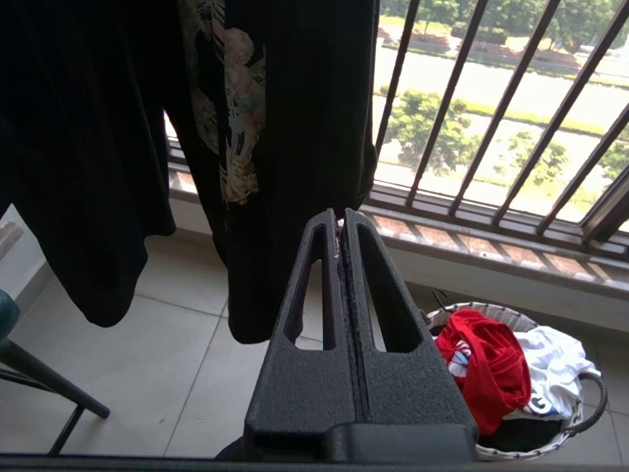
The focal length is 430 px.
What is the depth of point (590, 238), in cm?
125.4
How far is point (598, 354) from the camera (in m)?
1.356
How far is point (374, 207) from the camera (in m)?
1.339
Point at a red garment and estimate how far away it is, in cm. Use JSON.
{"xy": [493, 385], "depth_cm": 81.8}
